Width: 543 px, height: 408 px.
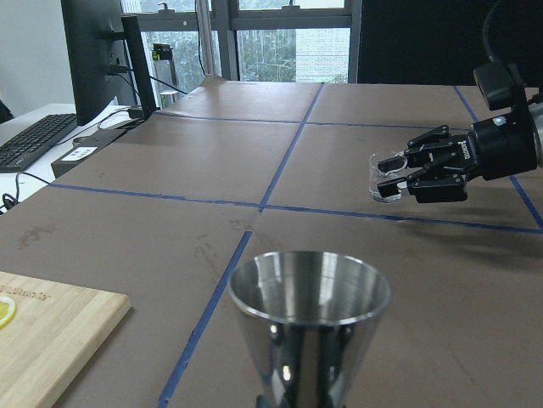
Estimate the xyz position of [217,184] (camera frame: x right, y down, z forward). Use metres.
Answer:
(-0.095, -0.039, 0.688)

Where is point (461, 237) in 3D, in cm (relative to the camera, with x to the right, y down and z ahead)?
(25.3, 4.2, 52.6)

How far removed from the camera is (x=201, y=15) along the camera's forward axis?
1.23 meters

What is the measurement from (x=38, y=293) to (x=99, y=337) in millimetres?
106

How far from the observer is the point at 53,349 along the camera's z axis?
0.37m

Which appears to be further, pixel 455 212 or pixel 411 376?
pixel 455 212

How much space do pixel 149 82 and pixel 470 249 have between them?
0.94 meters

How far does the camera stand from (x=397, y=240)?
20.72 inches

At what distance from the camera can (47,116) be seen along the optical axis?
135.4cm

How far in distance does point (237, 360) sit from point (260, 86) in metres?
1.05

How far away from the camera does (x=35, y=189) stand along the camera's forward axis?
915mm

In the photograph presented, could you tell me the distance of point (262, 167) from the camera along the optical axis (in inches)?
29.14

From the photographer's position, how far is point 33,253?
53.1 centimetres

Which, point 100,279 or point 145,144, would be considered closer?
point 100,279

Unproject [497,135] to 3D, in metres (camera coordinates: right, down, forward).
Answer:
(0.261, -0.082, 0.455)

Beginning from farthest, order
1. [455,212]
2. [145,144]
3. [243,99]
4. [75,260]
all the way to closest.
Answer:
[243,99], [145,144], [455,212], [75,260]

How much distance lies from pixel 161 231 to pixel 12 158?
2.394ft

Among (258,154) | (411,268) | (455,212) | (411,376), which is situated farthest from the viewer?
(258,154)

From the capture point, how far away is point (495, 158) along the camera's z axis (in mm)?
459

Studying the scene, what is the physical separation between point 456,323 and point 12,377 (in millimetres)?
419

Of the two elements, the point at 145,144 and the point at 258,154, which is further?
the point at 145,144

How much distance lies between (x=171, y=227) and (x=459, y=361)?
15.72 inches

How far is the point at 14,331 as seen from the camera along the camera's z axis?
38.9 cm
